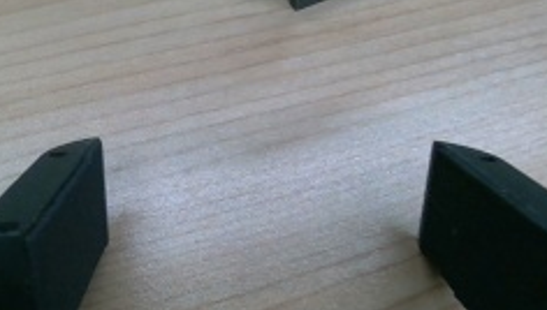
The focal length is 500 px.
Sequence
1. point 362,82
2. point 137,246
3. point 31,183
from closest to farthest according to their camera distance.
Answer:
1. point 31,183
2. point 137,246
3. point 362,82

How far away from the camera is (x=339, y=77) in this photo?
131 mm

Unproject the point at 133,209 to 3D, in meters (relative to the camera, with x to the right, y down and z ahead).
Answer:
(-0.031, 0.012, 0.109)

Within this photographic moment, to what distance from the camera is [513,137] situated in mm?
127

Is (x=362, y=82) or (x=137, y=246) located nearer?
(x=137, y=246)

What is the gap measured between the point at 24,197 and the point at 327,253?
0.211 ft

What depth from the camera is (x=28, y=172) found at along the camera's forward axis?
0.244 feet

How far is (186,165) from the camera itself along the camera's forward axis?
11.5cm

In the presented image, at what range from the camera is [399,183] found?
0.389 ft

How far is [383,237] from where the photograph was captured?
11.2 centimetres

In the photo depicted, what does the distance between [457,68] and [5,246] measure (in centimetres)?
11.6

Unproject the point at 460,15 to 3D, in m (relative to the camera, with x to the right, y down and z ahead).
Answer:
(0.051, -0.039, 0.145)

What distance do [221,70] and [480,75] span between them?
67 mm

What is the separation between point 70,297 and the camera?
7.3 centimetres

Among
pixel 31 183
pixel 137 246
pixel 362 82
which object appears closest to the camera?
pixel 31 183

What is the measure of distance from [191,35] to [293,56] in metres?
0.028

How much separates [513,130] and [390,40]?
38 millimetres

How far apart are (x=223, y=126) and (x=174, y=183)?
0.019 metres

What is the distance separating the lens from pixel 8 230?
61 mm

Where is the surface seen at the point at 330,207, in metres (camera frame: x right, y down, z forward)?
(0.012, 0.012, 0.114)

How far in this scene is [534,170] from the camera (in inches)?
4.87

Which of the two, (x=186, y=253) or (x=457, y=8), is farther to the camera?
(x=457, y=8)

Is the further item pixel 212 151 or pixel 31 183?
pixel 212 151
